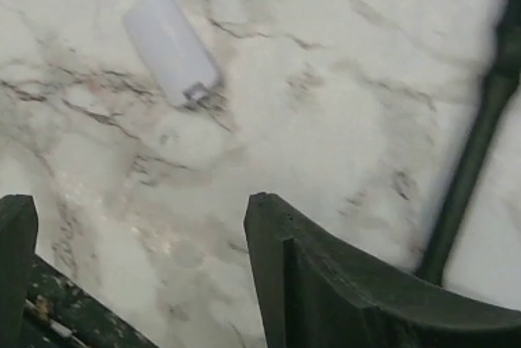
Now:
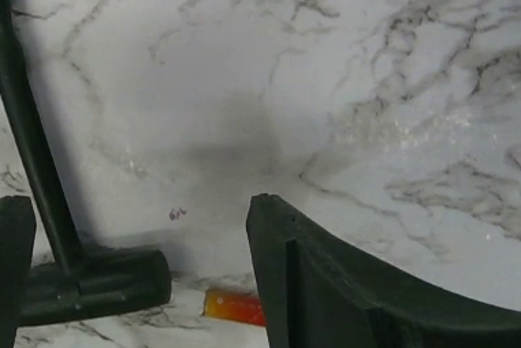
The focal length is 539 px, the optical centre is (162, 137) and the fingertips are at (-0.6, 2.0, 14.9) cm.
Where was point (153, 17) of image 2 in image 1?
out of view
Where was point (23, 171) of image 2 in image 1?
[420, 183]
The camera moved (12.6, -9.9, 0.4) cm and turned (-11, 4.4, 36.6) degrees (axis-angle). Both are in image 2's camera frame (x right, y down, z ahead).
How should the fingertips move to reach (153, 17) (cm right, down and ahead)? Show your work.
Match in image 1: out of view, so can't triangulate
Depth: about 19.6 cm
Right of the camera = (x - centre x) * depth / focal length = (153 - 162) * 19.6 / 539 = -0.3 cm
Down from the camera = (y - centre y) * depth / focal length = (17 - 137) * 19.6 / 539 = -4.4 cm
Offset = (right, down, depth) - fingertips = (-0.3, -4.4, 19.6) - (-0.6, 2.0, 14.9) = (0.3, -6.4, 4.7) cm
Between the fingers? no
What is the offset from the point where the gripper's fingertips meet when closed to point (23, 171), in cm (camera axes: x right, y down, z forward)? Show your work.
Match in image 1: (420, 183)
Lens distortion: small
Corrected for the turn = (420, 183) rotated by (11, -4.4, -36.6) degrees = (325, -64)
Disparity in x = 325 - 23 = 302 px
Pixels from centre = 325 - 162 = 163 px
Depth = (focal length * move right - pixels from centre * move ahead) / disparity = (539 * 12.6 - 163 * 0.4) / 302 = (6791.4 - 65.2) / 302 = 6726.2 / 302 = 22.3 cm
Right of the camera = (x - centre x) * depth / focal length = (23 - 162) * 22.3 / 539 = -5.8 cm
Down from the camera = (y - centre y) * depth / focal length = (171 - 137) * 22.3 / 539 = 1.4 cm
Offset = (right, down, depth) - fingertips = (-5.8, 1.4, 22.3) - (-0.6, 2.0, 14.9) = (-5.2, -0.6, 7.4) cm
Between the fingers? no
